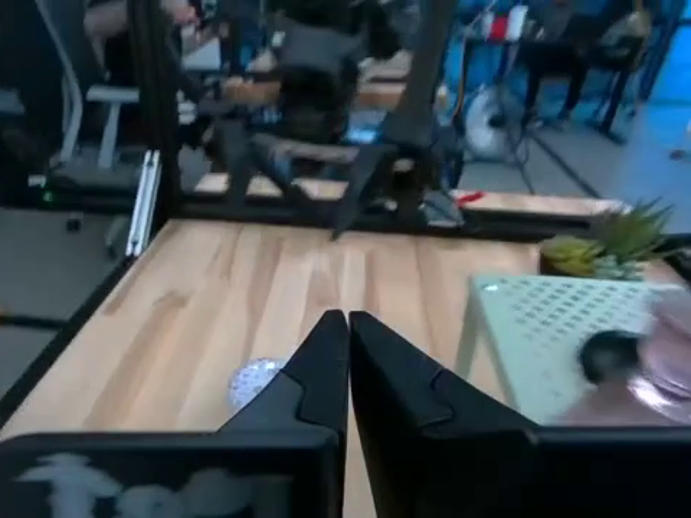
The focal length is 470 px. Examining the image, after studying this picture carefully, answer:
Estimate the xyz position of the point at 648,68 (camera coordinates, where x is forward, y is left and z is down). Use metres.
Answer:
(4.414, -2.747, -1.736)

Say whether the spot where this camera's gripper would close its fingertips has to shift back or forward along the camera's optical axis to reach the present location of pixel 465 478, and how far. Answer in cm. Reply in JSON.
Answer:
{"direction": "back", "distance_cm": 6.2}

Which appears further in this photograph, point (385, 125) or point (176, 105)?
point (176, 105)

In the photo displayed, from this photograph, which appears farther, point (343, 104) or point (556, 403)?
point (343, 104)

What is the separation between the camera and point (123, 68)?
65.7cm

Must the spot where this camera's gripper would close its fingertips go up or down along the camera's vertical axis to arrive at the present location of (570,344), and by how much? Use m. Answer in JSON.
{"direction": "down", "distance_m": 0.036}

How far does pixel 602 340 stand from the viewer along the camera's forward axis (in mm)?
293

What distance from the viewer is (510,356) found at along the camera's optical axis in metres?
0.29

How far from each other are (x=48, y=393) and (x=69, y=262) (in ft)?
6.41

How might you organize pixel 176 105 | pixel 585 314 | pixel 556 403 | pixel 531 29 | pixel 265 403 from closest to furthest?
pixel 265 403 → pixel 556 403 → pixel 585 314 → pixel 176 105 → pixel 531 29

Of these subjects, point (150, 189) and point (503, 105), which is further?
point (503, 105)

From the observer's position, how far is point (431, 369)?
7.6cm

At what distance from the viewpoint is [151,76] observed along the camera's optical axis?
1.982 feet

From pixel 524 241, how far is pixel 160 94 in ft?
1.84

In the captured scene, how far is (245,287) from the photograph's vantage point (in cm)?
57.0

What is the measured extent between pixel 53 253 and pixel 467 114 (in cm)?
274.7

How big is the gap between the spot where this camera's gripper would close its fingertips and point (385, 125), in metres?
0.27

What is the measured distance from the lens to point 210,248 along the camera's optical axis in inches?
25.33

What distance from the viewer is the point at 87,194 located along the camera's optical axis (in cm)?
72.7

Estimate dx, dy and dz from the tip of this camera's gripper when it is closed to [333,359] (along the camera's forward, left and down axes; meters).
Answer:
(-0.031, 0.005, -0.001)

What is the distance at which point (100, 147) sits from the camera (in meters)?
0.70

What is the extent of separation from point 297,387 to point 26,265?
2431mm

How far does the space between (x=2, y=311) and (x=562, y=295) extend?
2.05m

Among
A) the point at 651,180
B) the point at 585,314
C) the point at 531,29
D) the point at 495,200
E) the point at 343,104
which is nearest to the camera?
the point at 585,314

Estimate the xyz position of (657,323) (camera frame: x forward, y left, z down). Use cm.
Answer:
(19.4, -12.3, 2.5)

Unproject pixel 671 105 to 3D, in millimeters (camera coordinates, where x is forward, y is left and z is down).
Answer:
(4384, -2925, -1381)

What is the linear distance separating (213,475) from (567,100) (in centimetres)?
467.2
